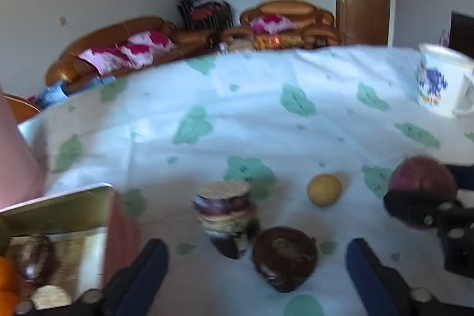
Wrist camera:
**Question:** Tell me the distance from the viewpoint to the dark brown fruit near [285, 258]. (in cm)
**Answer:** 14.4

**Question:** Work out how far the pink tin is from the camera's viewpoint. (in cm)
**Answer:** 16.6

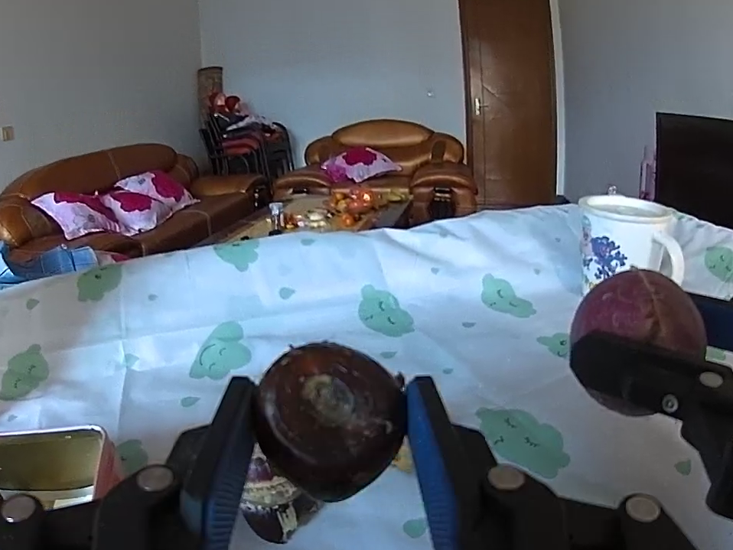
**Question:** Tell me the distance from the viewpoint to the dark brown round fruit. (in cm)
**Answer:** 10.4

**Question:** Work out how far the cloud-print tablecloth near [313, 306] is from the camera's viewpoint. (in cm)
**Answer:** 41.2

